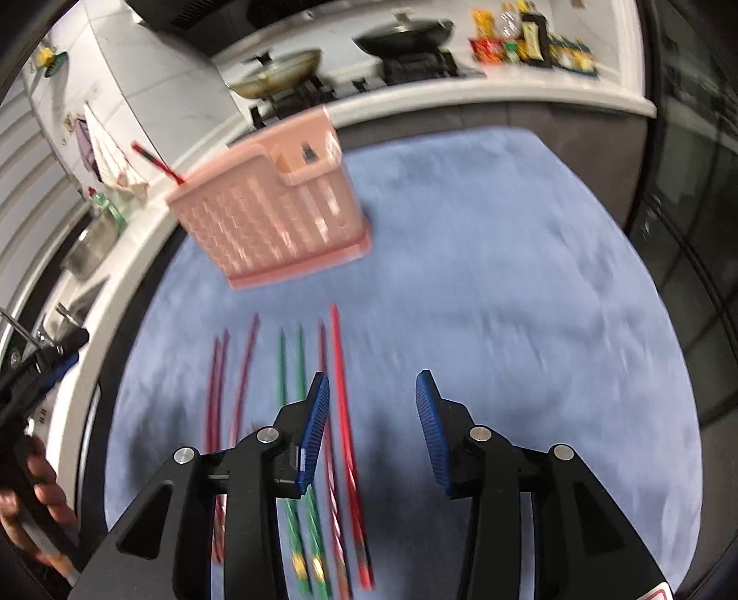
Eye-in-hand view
> Say whether the spot at pixel <493, 464> sits closer to the lens than the spot at pixel <290, 523> does. Write 1 for yes and 0 for no.
1
> how far is the spot at pixel <338, 137> from the spot at pixel <226, 382> in real life
0.601 meters
> Less than 0.4 meters from the camera: is that where the spot at pixel <226, 382> is? Write 1 for yes and 0 for no.
1
> Work out how far the spot at pixel <198, 152> is from the camera's viewpoint.
0.722 meters
> camera to the spot at pixel <545, 313> distance pls
0.201 meters
